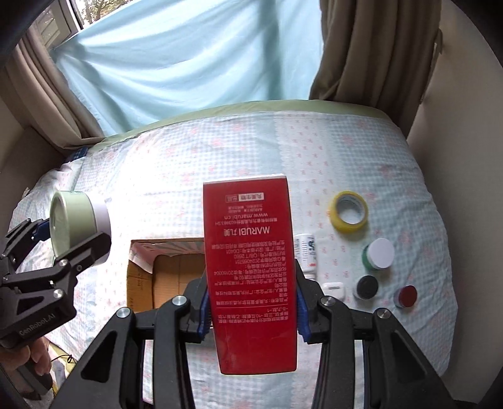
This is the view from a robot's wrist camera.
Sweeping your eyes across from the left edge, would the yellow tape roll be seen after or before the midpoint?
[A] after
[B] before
A
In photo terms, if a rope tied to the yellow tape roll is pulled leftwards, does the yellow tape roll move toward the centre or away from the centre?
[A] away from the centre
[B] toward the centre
B
